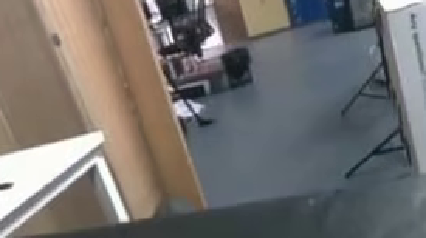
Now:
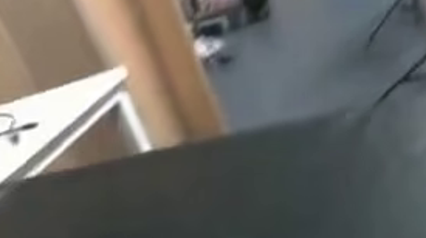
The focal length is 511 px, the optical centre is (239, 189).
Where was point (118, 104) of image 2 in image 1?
[95, 167]
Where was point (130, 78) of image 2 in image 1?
[109, 140]
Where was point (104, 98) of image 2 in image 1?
[81, 161]
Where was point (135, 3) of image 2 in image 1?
[119, 67]
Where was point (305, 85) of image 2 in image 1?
[282, 152]
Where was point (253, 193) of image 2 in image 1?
out of view
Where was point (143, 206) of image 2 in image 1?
out of view
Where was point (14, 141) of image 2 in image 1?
out of view
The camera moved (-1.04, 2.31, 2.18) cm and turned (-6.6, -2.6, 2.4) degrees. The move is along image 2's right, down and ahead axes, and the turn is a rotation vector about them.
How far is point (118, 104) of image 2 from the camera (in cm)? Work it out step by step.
In image 1: (95, 167)
Lens distortion: small
With the camera's turn undone = (95, 167) rotated by (6.6, 2.6, -2.4) degrees = (116, 114)
Parallax in y = 114 - 104 = 10 px
Pixels from centre = 114 - 189 = -75 px
Depth = (focal length × move down - pixels from centre × move ahead) / parallax = (511 × 2.31 - (-75) × 2.18) / 10 = (1180.41 - (-163.5)) / 10 = 1343.91 / 10 = 134.4 cm
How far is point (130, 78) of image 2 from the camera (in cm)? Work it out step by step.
In image 1: (109, 140)
Lens distortion: small
With the camera's turn undone = (109, 140) rotated by (6.6, 2.6, -2.4) degrees = (128, 86)
Parallax in y = 86 - 78 = 8 px, too small to triangulate
Depth ≈ 221.7 cm
